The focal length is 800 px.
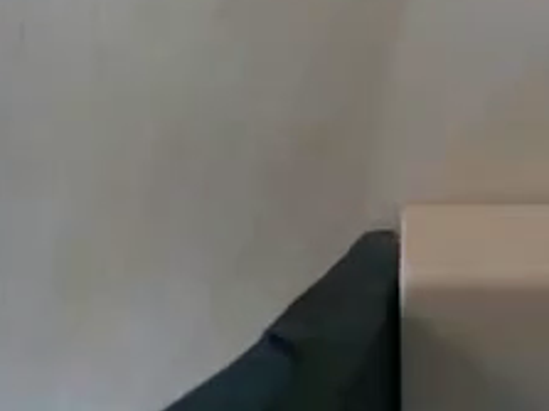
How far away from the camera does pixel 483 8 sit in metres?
0.102

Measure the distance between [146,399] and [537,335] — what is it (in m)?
0.059

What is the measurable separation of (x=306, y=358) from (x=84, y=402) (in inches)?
2.22

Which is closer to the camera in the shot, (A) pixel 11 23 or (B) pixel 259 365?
(B) pixel 259 365

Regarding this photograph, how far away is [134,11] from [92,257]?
0.033 m

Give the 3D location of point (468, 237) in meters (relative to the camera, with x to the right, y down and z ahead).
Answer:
(0.023, 0.004, 0.094)

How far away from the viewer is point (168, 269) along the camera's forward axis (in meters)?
0.114

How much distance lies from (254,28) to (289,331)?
0.144 feet

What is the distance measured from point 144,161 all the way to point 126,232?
1.0 cm

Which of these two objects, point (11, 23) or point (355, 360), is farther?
point (11, 23)

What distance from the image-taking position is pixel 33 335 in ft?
0.386

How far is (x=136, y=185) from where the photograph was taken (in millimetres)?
111

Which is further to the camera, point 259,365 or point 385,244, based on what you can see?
point 385,244

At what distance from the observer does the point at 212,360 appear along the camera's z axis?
0.384 ft

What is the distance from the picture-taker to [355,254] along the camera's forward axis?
0.099 m

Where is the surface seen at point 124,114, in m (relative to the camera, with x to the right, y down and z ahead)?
(-0.019, -0.012, 0.109)

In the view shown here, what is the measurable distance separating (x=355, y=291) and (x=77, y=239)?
44 millimetres

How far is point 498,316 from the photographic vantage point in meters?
0.082

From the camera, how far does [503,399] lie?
0.084 m

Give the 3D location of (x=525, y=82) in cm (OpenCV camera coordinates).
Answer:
(3.4, -1.7, 10.4)

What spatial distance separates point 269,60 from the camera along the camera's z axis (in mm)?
106
